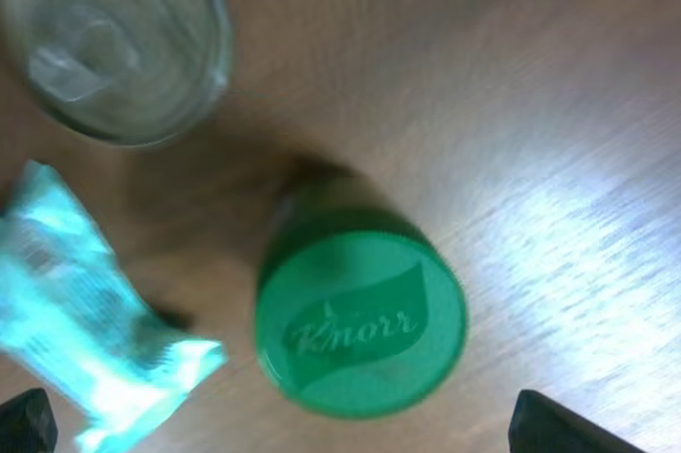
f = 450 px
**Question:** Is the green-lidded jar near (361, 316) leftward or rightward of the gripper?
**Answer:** right

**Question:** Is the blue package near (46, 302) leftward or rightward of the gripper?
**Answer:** left

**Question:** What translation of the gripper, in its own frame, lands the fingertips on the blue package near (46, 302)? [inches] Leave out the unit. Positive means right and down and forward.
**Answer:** [-3.9, 1.1, 3.5]

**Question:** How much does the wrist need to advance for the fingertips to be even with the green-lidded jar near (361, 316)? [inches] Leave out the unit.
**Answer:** 1.7

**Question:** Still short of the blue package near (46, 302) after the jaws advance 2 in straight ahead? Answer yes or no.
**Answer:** yes

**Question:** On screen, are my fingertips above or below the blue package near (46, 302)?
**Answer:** below

